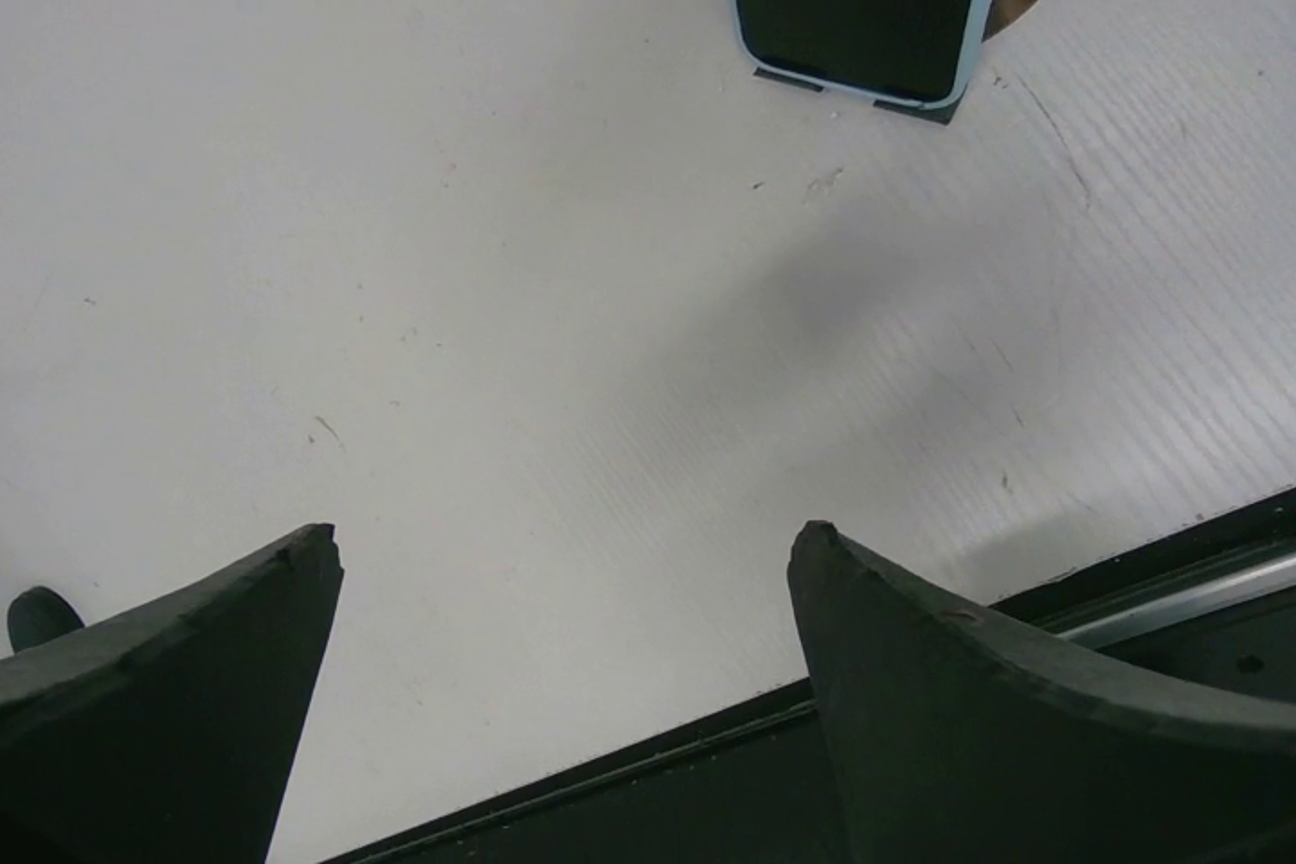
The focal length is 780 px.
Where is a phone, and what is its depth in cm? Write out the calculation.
Pixel: (882, 49)
Edge pixels: (749, 54), (978, 54)
Apparent size = 978 − 749 = 229 px
True size ≈ 7.1 cm
Distance = focal length × true size / apparent size = 780 × 7.1 / 229 = 24.2 cm
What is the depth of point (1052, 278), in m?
0.253
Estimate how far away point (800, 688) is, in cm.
34.1
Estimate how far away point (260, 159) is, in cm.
40.3
